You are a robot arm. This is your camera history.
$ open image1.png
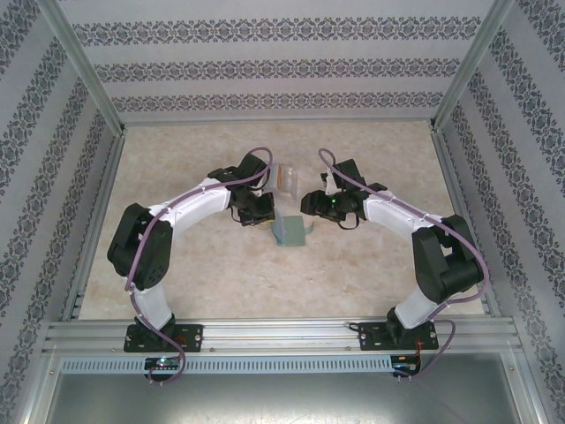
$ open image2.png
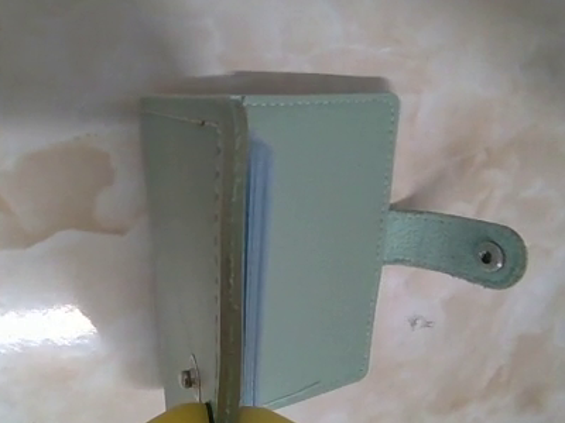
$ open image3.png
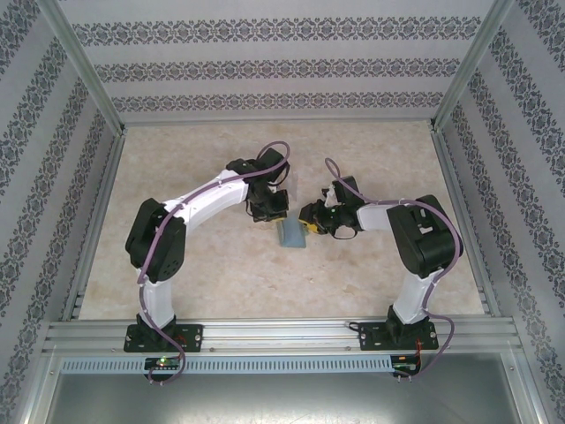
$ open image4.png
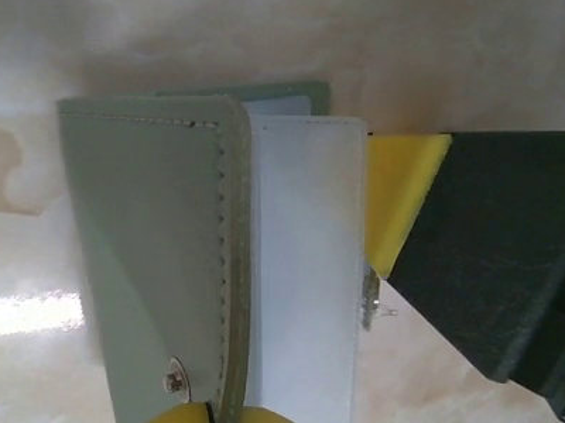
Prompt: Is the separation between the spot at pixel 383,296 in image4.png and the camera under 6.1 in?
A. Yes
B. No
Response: B

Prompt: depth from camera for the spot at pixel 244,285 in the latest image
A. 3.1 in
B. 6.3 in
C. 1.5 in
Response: A

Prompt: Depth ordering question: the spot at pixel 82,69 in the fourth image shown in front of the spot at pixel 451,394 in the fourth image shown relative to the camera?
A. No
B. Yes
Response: B

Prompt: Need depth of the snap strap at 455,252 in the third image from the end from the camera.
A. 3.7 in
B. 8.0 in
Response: B

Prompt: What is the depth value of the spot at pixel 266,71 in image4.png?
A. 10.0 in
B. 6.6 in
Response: B

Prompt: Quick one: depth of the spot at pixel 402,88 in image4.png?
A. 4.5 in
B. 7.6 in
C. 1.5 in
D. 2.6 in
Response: B

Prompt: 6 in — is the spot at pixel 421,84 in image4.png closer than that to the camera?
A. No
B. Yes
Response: A

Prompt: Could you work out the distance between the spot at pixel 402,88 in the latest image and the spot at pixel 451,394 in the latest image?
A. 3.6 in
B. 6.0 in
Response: B

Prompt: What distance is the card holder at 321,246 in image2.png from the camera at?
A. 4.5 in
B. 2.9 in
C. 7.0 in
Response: C

